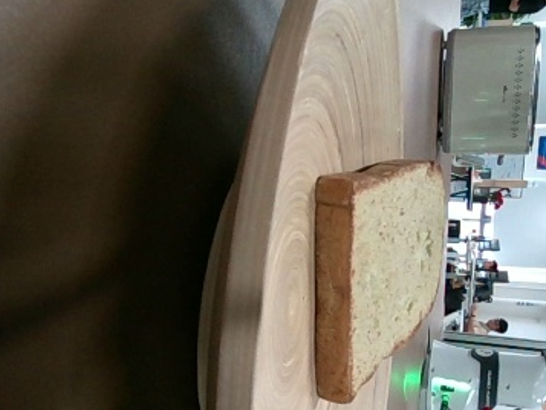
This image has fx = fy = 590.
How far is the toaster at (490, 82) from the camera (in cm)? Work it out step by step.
Real span ~ 23.9 cm
Opposite edges: (490, 26), (490, 153)
Apparent span = 153 - 26 = 127 px
Depth = focal length * real span / apparent span = 590 * 23.9 / 127 = 111.0 cm
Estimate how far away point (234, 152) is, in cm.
23.0
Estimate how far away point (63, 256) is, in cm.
13.9
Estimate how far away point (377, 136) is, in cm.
32.1
